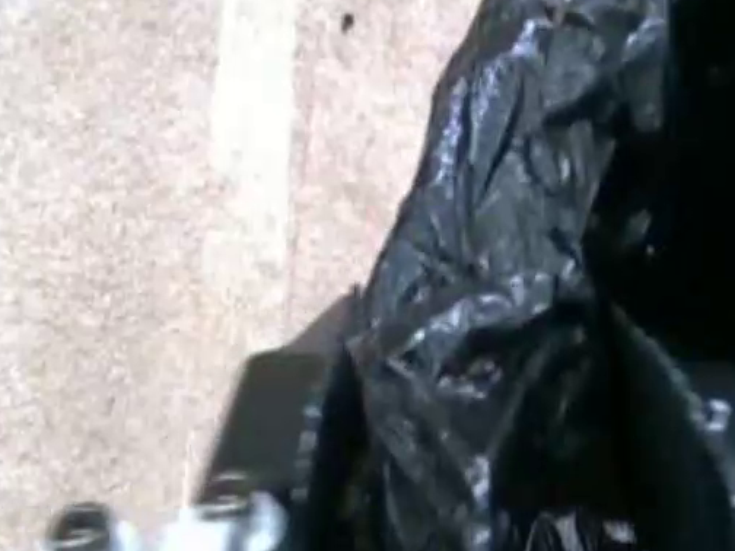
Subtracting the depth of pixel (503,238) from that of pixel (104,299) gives 26.0 centimeters.
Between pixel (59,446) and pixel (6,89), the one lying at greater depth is pixel (6,89).
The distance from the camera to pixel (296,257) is 38.9 centimeters.
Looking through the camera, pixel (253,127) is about 41.3 centimeters away.
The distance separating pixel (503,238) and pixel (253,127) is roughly 32.0 centimeters.
